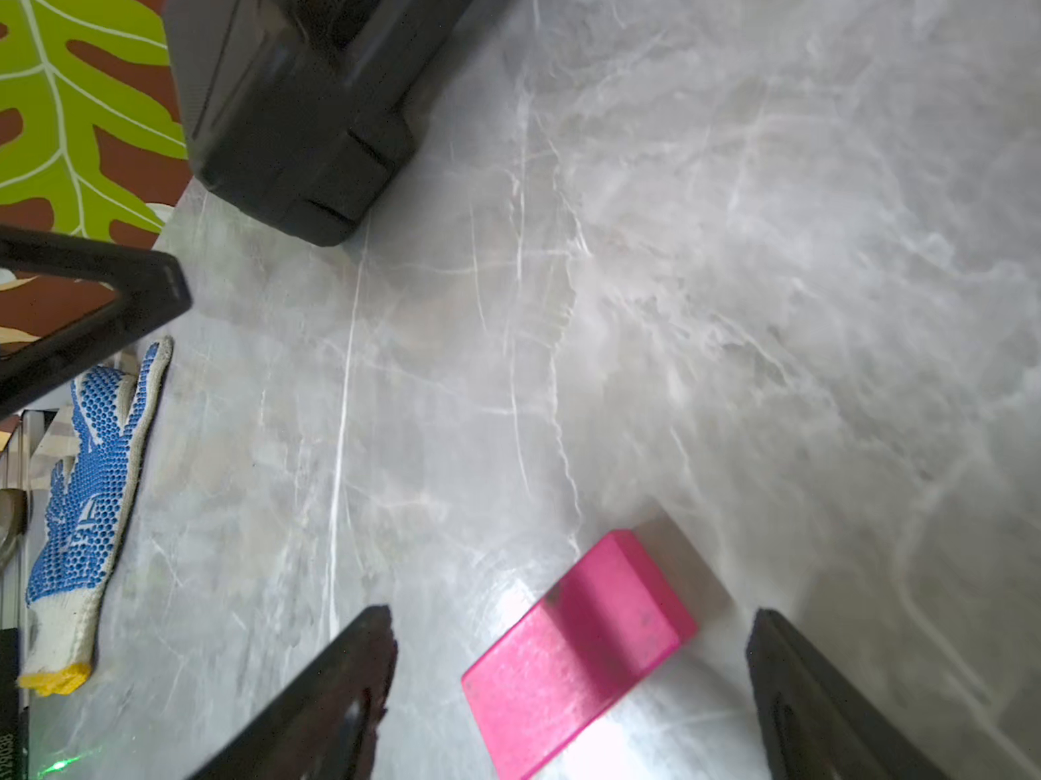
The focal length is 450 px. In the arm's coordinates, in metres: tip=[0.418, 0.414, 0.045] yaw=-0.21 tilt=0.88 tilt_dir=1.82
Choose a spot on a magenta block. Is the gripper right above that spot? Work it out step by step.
Magenta block: at (579, 663)
Spot straight below the gripper: (607, 621)
Error right in the picture ≈ -0.008 m
Error up in the picture ≈ -0.009 m
Picture right, in the arm's axes = (cos(yaw), sin(yaw)) = (cos(-0.21), sin(-0.21)) = (0.978, -0.208)
Picture up, in the arm's axes = (-sin(yaw), cos(yaw)) = (0.208, 0.978)
Move = error right × picture right + error up × picture up = -0.008 × (0.978, -0.208) + (-0.009) × (0.208, 0.978) = (-0.010, -0.007) m
Target = tip + move = (0.418, 0.414) + (-0.010, -0.007) = (0.408, 0.407) m
Distance to move = √((-0.010)² + (-0.007)²) = 0.012 m
Lined up (within 0.02 m)? 0.012 < 0.02, so yes
